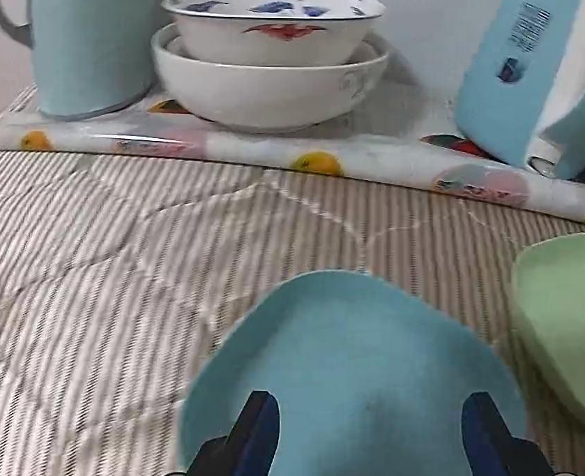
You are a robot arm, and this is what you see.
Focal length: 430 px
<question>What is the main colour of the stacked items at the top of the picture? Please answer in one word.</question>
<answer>White</answer>
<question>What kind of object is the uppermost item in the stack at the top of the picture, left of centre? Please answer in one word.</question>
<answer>Bowl</answer>
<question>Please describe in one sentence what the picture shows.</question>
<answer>A gripper is positioned over a teal dish on a striped, quilted surface, with a green dish to the right and stacked white bowls and light blue containers behind.</answer>
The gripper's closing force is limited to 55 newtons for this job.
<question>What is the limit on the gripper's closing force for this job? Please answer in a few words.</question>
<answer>55 newtons</answer>
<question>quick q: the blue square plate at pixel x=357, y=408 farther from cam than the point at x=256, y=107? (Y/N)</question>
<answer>N.</answer>
